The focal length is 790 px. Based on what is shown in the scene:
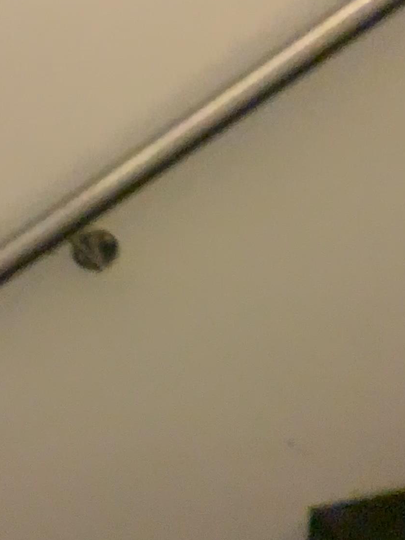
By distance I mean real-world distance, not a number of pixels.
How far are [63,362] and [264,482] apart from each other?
1.43 ft

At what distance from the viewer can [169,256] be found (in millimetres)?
1052

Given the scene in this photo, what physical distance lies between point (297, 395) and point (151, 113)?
0.53 metres

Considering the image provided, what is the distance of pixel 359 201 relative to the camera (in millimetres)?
1084

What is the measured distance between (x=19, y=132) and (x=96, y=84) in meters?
0.11

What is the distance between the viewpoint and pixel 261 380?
121 cm

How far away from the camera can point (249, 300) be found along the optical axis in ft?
3.68

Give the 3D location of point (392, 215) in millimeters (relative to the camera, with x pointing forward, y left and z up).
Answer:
(1110, -264, 75)

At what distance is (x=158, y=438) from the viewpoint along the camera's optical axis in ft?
3.97

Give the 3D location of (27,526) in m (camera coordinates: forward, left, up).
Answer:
(1.23, 0.27, -0.39)

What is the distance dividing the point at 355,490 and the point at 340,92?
0.73 m

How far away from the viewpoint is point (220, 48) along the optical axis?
0.93 metres

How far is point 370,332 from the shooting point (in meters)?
1.22

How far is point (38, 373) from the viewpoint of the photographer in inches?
42.9

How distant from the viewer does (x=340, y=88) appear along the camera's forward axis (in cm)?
99

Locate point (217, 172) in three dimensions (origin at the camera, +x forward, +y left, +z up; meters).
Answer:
(1.01, -0.02, 0.13)
